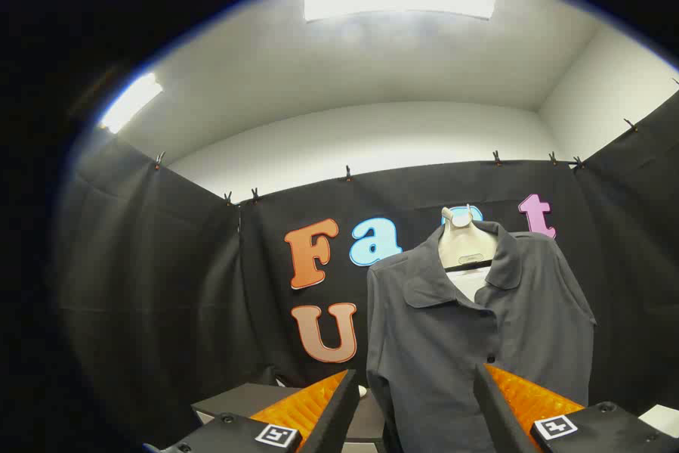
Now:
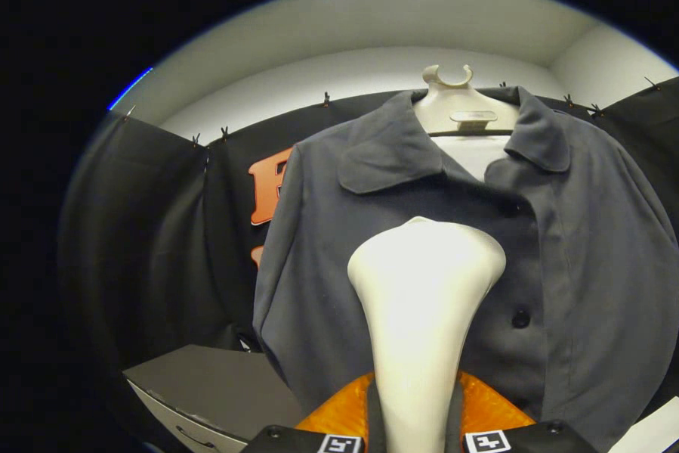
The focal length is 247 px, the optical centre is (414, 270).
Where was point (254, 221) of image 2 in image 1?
[293, 285]
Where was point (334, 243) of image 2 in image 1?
[407, 333]
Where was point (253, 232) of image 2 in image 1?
[292, 294]
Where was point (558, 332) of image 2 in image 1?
[510, 364]
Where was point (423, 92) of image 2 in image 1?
[442, 231]
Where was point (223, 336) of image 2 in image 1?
[264, 376]
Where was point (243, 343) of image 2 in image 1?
[279, 382]
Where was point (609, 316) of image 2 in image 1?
[540, 356]
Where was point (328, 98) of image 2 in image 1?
[349, 172]
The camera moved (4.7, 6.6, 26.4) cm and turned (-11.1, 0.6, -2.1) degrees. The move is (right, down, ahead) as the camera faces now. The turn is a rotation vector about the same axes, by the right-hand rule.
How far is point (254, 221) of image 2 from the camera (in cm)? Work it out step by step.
Same point in image 1: (293, 285)
Lens distortion: too large to triangulate
Depth ≈ 86.5 cm
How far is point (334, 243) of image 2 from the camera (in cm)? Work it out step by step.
Same point in image 1: (407, 333)
Lens distortion: too large to triangulate
Depth ≈ 20.1 cm
